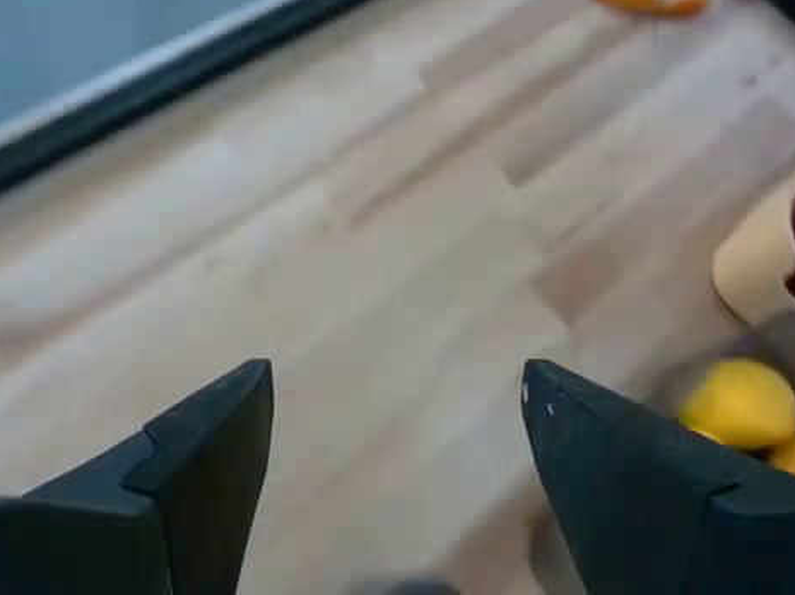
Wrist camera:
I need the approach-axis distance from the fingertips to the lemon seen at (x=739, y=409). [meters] approx. 0.164 meters
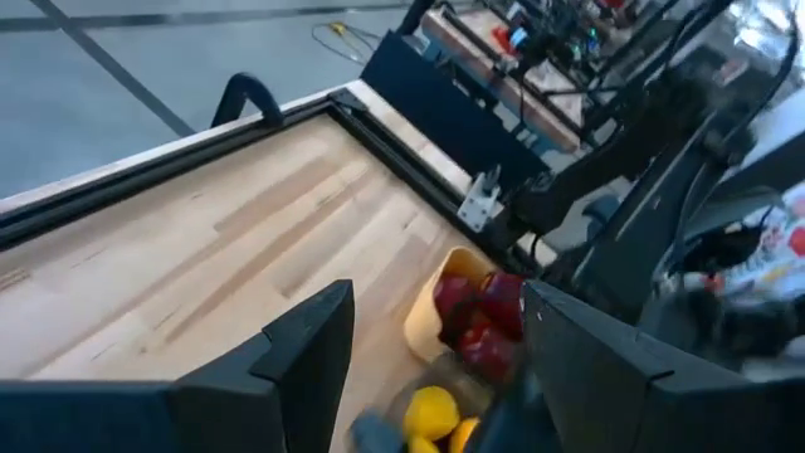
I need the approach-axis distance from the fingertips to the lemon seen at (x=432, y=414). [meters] approx. 0.207 meters
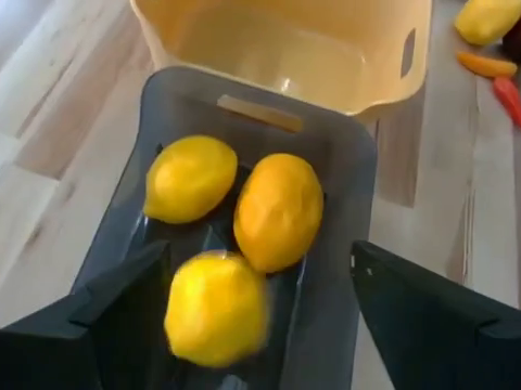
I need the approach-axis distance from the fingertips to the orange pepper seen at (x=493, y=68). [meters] approx. 0.270 meters
